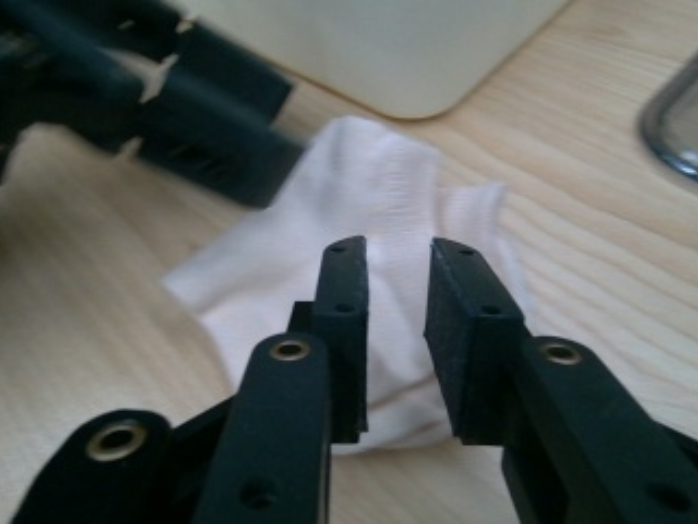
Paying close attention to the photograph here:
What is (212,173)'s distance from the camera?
0.130m

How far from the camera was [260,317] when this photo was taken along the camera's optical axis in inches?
5.60

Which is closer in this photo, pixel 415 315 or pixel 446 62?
pixel 415 315

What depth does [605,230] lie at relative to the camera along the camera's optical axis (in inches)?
6.49

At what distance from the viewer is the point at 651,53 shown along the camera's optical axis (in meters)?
0.218

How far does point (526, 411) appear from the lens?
0.069 meters

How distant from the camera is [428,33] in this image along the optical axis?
168 mm

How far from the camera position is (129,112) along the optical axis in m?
0.109

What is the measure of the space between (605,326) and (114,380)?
15.5cm

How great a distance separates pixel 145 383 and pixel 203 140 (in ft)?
0.259

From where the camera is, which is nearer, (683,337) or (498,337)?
(498,337)

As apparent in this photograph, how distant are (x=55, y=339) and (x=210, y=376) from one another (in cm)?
6.0

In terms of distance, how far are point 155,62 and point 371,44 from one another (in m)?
0.079

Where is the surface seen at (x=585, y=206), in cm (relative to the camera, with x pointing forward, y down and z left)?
(17.2, -2.0, -8.7)

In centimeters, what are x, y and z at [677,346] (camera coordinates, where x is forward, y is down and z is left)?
(13.9, 2.5, -9.8)

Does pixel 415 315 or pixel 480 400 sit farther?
pixel 415 315

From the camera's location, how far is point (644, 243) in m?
0.160
